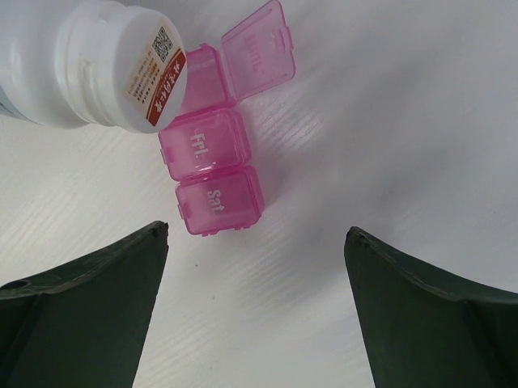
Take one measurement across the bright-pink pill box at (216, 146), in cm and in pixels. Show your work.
Real size ≈ 9.8 cm
Edge pixels: (197, 235), (245, 19)
Size in pixels = √((245 - 197)² + (235 - 19)²) = 221 px
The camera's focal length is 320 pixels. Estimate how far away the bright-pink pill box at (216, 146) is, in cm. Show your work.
Depth = focal length · real size / size in pixels = 320 · 9.8 / 221 = 14.2 cm
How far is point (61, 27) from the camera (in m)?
0.09
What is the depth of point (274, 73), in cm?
11.8
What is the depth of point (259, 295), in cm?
18.5
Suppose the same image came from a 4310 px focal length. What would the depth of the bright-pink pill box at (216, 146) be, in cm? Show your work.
Depth = focal length · real size / size in pixels = 4310 · 9.8 / 221 = 191.1 cm
